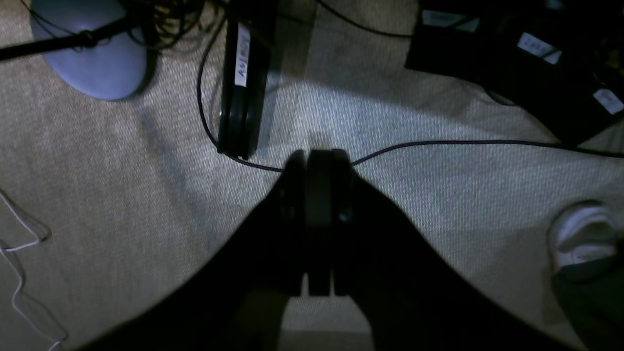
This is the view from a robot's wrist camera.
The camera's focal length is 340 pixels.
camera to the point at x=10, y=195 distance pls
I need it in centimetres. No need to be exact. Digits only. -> 50
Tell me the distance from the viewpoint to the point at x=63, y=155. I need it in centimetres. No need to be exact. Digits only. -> 46
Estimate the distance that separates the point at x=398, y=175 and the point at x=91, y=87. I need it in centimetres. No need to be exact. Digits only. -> 36
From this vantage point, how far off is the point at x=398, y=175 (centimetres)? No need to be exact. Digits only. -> 39
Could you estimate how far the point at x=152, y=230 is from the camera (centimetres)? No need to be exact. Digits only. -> 49
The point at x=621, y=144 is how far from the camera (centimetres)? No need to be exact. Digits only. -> 34
